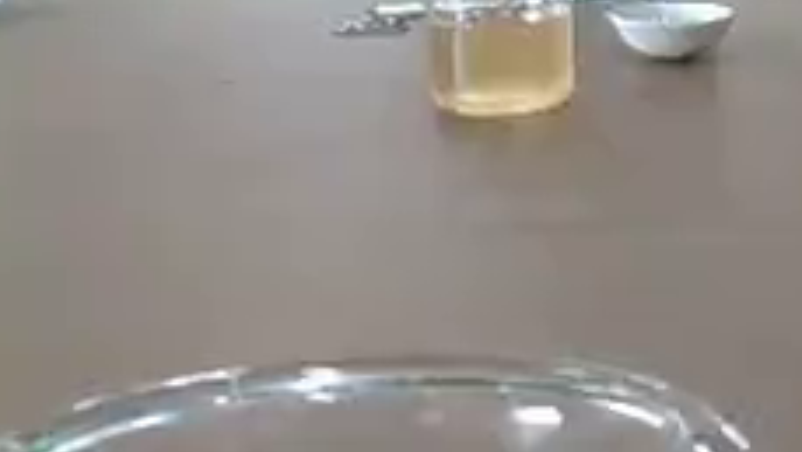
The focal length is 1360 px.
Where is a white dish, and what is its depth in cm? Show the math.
Position in the image: (656, 29)
Edge pixels: (618, 31), (726, 31)
Apparent size = 726 - 618 = 108 px
Actual size ≈ 5.8 cm
Depth = focal length * actual size / apparent size = 1360 * 5.8 / 108 = 73.0 cm
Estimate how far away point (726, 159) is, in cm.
53.3
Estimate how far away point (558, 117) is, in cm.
62.5
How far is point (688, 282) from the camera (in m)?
0.394
